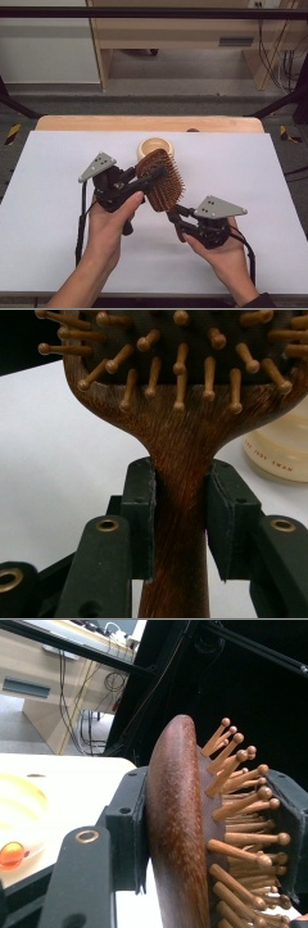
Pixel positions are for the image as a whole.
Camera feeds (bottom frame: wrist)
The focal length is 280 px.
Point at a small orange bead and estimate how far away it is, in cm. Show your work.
Pixel: (9, 854)
Opposite edges: (2, 868), (19, 843)
Span in pixels = sqrt((19 - 2)**2 + (868 - 843)**2) = 30 px
Physical span ~ 2.1 cm
Distance from the camera = focal length * physical span / span in pixels = 280 * 2.1 / 30 = 19.6 cm
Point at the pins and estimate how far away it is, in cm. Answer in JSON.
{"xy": [245, 813], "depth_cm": 9.2}
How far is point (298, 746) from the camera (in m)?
1.159
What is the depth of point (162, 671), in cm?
138.2
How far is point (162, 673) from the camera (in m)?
1.381
